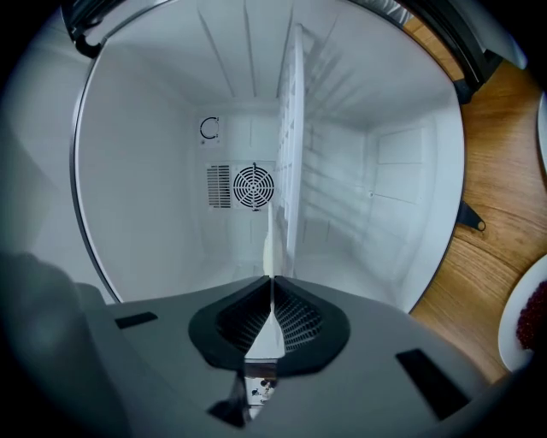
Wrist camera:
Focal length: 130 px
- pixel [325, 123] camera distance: 0.230 m
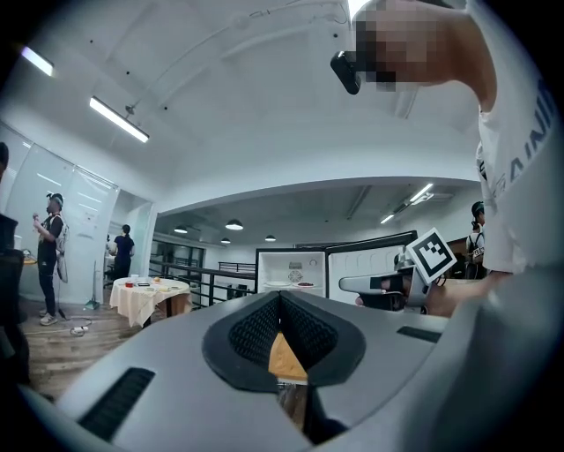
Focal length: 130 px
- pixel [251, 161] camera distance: 2.059 m
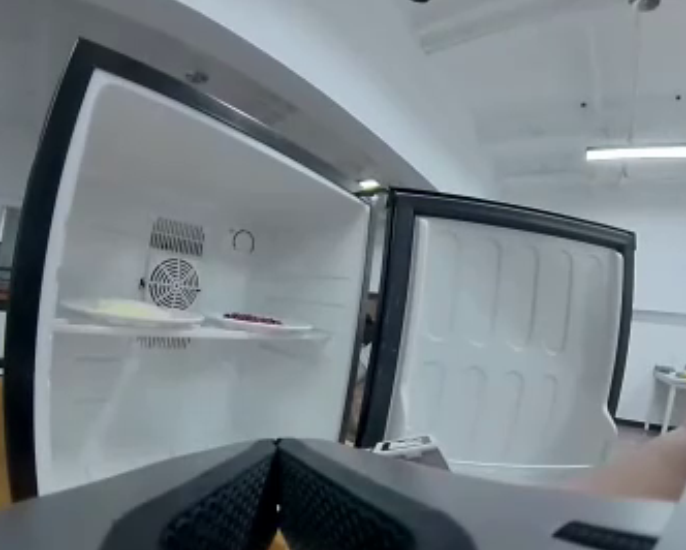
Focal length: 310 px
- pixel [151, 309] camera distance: 0.287 m
